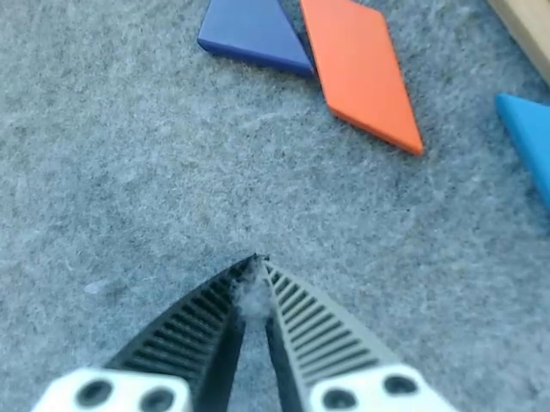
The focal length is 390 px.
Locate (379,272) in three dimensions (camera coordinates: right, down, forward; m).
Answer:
(0.035, 0.022, 0.129)

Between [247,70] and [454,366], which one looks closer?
[454,366]

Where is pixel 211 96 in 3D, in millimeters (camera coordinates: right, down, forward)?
(-24, -43, 152)

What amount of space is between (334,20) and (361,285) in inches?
3.53

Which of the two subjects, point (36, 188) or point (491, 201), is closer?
point (491, 201)

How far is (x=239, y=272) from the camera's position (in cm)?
11.8

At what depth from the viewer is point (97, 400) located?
72 mm

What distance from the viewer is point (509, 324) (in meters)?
0.118

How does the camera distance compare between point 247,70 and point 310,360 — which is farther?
point 247,70

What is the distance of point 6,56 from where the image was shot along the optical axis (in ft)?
0.606

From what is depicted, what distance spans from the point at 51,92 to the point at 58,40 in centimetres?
2.4

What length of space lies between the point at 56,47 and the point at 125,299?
0.118 meters

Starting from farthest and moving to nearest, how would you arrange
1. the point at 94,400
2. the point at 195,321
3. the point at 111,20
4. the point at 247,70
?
the point at 111,20 > the point at 247,70 > the point at 195,321 > the point at 94,400

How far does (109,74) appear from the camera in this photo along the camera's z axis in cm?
16.7

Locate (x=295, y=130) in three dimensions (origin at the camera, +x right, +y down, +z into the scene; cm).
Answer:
(0.8, -2.8, 14.1)

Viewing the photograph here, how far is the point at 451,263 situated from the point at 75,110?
16.2 cm

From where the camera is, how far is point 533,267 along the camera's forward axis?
117 millimetres

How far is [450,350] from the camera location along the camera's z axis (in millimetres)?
122

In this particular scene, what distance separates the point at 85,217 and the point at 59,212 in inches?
0.55

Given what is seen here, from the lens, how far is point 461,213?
12.4 cm

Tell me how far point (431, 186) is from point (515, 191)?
0.024 m

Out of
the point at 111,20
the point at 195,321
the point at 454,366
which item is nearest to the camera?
the point at 195,321

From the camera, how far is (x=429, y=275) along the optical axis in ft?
0.410
